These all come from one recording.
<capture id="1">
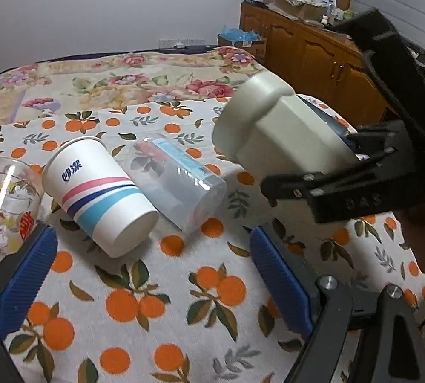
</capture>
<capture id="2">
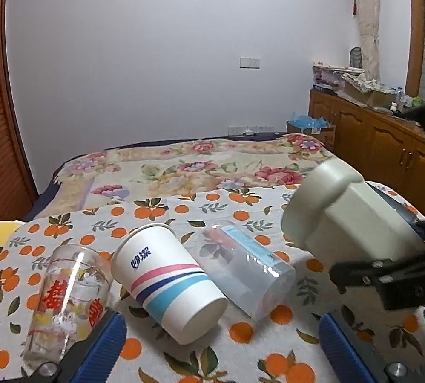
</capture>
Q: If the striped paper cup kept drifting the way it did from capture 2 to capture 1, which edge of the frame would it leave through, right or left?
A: left
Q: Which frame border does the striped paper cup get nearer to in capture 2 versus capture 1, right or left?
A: right
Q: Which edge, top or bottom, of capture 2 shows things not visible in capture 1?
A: top
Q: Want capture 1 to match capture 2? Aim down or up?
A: up
